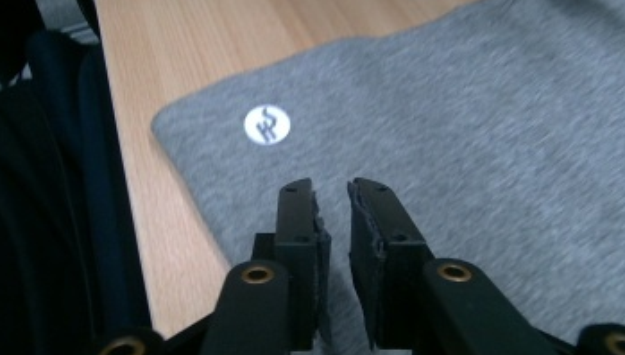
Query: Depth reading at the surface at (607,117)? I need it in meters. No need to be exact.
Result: 0.21m
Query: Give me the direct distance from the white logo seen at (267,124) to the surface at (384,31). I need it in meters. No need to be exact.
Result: 0.11m
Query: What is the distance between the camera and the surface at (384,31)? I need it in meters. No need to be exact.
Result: 0.25m
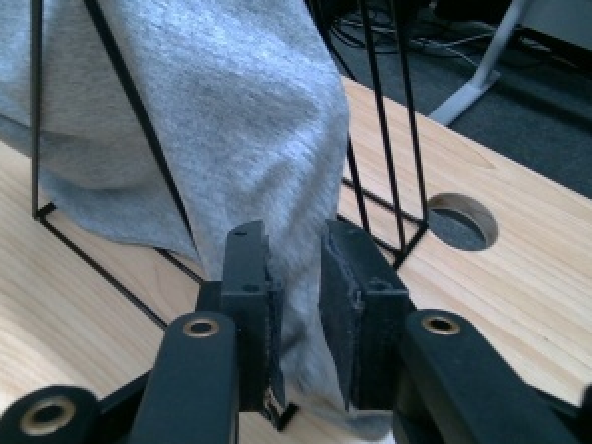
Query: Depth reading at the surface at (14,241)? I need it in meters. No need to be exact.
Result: 0.24m
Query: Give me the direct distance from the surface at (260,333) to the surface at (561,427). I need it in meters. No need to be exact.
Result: 0.04m
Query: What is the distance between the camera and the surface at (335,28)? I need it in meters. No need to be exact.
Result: 1.73m
